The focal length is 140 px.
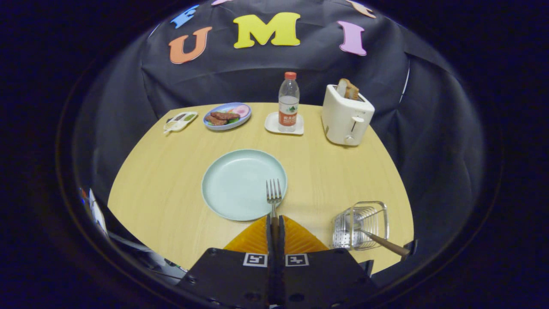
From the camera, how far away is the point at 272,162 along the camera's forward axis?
1.177 feet

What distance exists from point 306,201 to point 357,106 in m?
0.318

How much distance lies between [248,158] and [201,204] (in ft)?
0.631

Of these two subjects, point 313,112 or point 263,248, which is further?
point 313,112

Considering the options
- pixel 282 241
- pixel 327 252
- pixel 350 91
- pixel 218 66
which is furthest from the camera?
pixel 218 66

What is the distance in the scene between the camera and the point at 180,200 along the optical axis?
28.5 centimetres

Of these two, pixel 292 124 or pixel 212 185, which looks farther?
pixel 292 124

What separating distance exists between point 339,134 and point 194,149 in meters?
0.486

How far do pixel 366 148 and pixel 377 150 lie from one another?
4.9 cm

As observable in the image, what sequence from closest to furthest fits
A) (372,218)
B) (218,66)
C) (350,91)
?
(372,218) → (350,91) → (218,66)

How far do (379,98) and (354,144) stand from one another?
0.583 metres

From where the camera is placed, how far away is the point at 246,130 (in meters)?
0.488

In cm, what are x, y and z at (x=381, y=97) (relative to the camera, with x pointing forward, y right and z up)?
(60.7, 65.2, 43.9)

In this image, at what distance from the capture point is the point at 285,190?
11.62 inches

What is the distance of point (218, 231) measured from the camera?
0.788 feet

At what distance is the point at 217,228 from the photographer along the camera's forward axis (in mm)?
246

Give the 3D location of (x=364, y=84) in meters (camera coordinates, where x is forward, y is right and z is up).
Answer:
(0.584, 0.513, 0.499)

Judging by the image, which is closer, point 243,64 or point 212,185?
point 212,185

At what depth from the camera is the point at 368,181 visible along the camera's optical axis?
32.6 centimetres

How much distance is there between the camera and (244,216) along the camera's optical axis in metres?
0.266

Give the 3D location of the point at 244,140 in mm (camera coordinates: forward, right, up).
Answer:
(450, -115, 66)

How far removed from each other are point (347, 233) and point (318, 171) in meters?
0.201

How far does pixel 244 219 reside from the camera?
0.252 m
